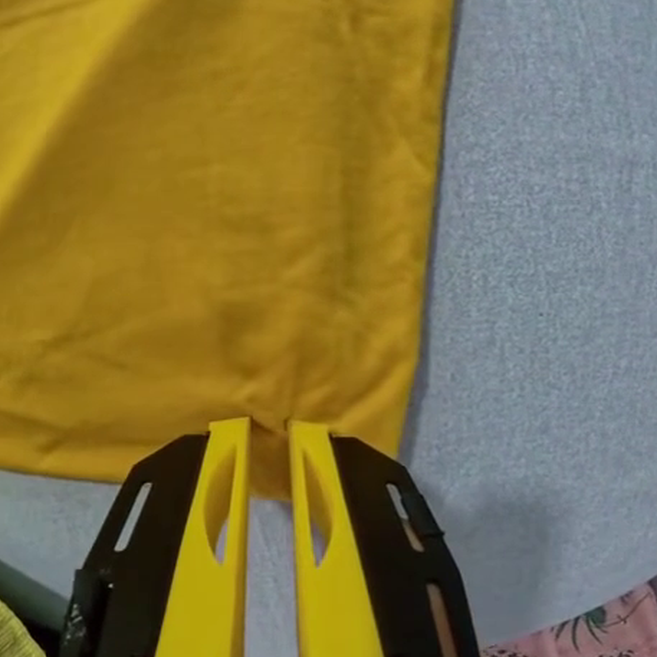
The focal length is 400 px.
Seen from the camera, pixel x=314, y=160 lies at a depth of 18 cm.
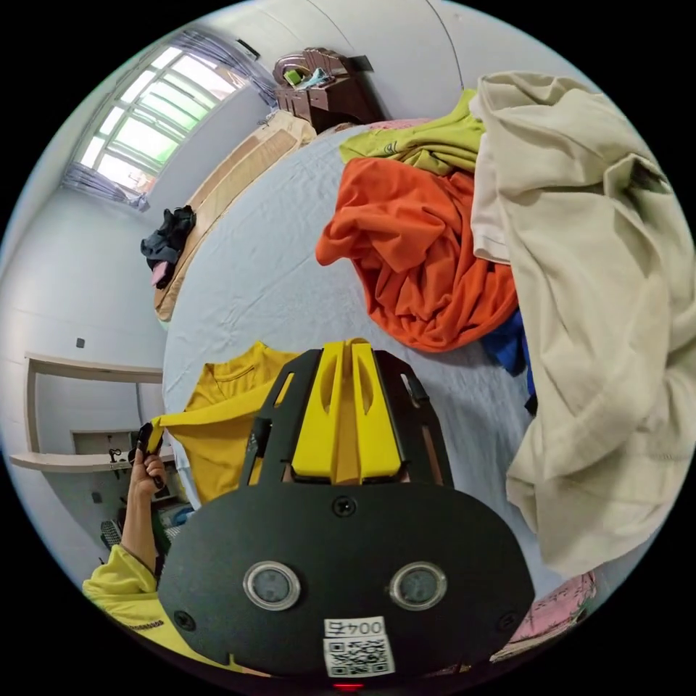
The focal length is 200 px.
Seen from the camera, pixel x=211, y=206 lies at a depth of 150 cm.
